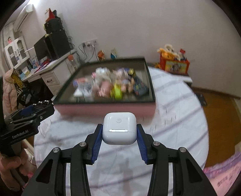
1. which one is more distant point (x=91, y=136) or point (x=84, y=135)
point (x=84, y=135)
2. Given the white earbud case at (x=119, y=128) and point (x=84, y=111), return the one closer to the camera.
the white earbud case at (x=119, y=128)
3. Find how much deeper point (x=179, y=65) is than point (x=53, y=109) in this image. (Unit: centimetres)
about 61.9 cm
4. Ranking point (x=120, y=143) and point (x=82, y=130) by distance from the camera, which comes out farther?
point (x=82, y=130)
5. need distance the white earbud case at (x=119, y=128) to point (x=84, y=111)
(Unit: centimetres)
about 15.2 cm
